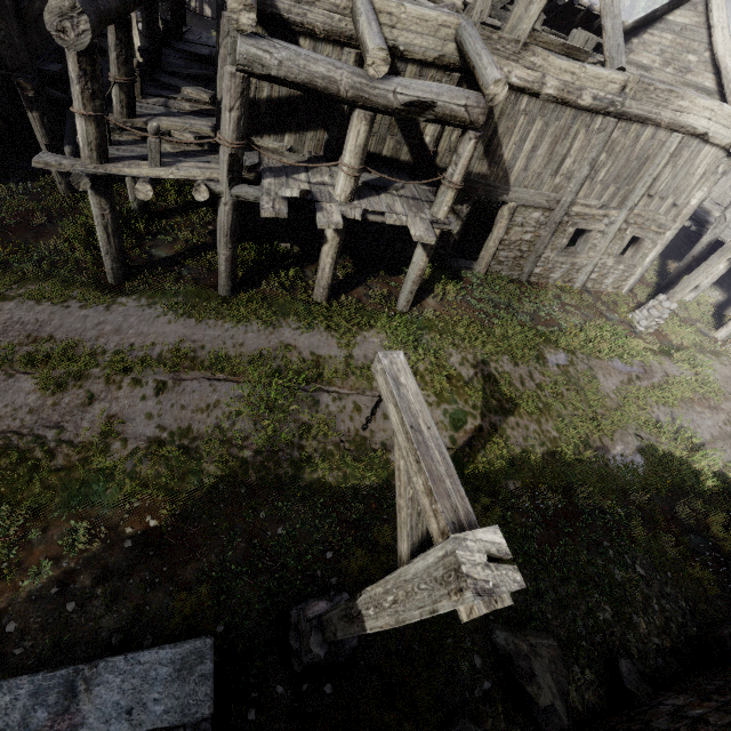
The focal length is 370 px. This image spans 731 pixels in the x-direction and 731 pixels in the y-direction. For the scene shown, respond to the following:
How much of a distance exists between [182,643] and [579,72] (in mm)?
13463

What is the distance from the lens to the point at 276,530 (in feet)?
19.7

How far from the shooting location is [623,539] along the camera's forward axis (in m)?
7.56

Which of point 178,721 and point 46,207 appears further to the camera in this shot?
point 46,207

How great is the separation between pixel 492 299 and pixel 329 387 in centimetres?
685

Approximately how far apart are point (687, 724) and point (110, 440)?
29.2 feet

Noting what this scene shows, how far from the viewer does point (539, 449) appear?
8.27 m

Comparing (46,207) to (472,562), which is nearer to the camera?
(472,562)

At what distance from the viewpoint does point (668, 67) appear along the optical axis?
12.6 meters

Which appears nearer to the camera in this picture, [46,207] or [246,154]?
[246,154]

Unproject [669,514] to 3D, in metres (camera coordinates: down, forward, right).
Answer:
(3.40, 8.34, 6.94)

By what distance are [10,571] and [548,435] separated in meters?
9.87

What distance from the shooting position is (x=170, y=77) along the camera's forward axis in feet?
33.7

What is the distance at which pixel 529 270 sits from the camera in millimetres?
12773

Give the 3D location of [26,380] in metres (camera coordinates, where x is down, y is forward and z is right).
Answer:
(0.27, 6.34, -5.88)

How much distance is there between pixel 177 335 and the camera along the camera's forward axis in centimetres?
766

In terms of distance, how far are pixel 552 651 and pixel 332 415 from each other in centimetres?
532

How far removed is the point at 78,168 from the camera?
255 inches

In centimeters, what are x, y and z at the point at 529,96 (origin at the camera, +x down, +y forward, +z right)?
(-664, 902, 405)

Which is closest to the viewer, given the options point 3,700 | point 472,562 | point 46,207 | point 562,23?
point 472,562

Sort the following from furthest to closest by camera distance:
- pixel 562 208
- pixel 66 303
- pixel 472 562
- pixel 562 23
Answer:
pixel 562 23, pixel 562 208, pixel 66 303, pixel 472 562

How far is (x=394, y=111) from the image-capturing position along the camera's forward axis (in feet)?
22.1

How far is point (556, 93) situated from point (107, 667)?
1351 cm
